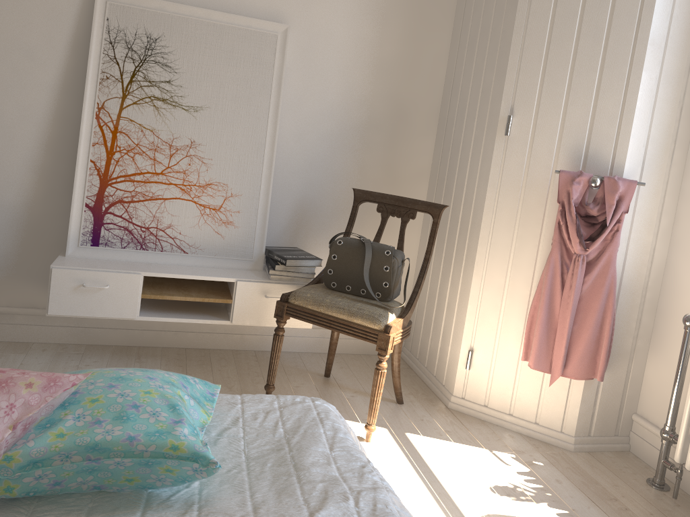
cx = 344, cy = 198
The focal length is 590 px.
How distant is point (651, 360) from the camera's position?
7.97ft

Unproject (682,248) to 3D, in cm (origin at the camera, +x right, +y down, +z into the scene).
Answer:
(133, 20, 234)

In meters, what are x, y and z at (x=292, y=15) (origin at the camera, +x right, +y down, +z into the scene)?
(-0.25, -0.87, 2.84)

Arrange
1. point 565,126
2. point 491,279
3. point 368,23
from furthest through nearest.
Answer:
point 368,23, point 491,279, point 565,126

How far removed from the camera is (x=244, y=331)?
9.74 ft

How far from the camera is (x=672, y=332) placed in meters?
2.35

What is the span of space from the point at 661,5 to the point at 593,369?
1428 millimetres

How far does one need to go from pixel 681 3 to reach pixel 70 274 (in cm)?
262

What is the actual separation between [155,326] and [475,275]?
1.52 m

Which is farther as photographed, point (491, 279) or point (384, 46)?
point (384, 46)

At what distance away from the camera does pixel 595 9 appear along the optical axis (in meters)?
2.34

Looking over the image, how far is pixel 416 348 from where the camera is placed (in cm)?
306

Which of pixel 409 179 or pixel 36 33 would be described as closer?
pixel 36 33

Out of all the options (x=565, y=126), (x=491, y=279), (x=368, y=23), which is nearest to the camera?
(x=565, y=126)

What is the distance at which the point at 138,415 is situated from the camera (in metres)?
0.95

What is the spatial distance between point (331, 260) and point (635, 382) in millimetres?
1346

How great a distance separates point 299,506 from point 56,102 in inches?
89.3

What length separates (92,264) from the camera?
2.50 meters

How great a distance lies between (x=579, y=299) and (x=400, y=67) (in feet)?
4.62

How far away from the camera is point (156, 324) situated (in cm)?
285

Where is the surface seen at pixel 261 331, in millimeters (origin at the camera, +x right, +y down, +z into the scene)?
(-422, 669, 2991)

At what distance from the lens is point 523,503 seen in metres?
1.97

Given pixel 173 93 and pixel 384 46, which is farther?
pixel 384 46
